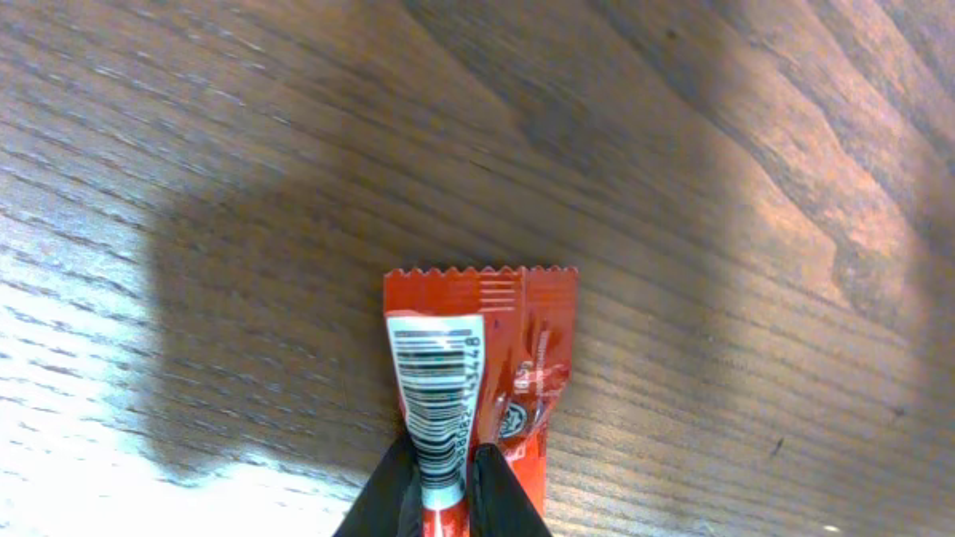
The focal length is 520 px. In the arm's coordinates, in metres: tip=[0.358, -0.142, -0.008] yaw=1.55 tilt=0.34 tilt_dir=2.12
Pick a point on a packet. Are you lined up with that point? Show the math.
Packet: pixel (481, 325)
Spot straight below the gripper: (442, 471)
Error right in the image: about 0.004 m
Error up in the image: about 0.030 m
Image right, in the arm's axes = (cos(yaw), sin(yaw)) = (cos(1.55), sin(1.55)) = (0.021, 1.000)
Image up, in the arm's axes = (-sin(yaw), cos(yaw)) = (-1.000, 0.021)
Move = error right * image right + error up * image up = 0.004 * (0.021, 1.000) + 0.030 * (-1.000, 0.021) = (-0.030, 0.005) m
Goal = tip + move = (0.358, -0.142) + (-0.030, 0.005) = (0.328, -0.137) m
Length of the move = sqrt((-0.030)^2 + 0.005^2) = 0.030 m
Lined up (within 0.02 m)? 0.030 >= 0.02, so no
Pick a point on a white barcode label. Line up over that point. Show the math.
White barcode label: pixel (438, 346)
Spot straight below the gripper: (442, 471)
Error right in the image: about -0.003 m
Error up in the image: about 0.028 m
Image right, in the arm's axes = (cos(yaw), sin(yaw)) = (cos(1.55), sin(1.55)) = (0.021, 1.000)
Image up, in the arm's axes = (-sin(yaw), cos(yaw)) = (-1.000, 0.021)
Move = error right * image right + error up * image up = -0.003 * (0.021, 1.000) + 0.028 * (-1.000, 0.021) = (-0.028, -0.002) m
Goal = tip + move = (0.358, -0.142) + (-0.028, -0.002) = (0.330, -0.144) m
Length of the move = sqrt((-0.028)^2 + (-0.002)^2) = 0.028 m
Lined up before moving (within 0.02 m)? 0.028 >= 0.02, so no
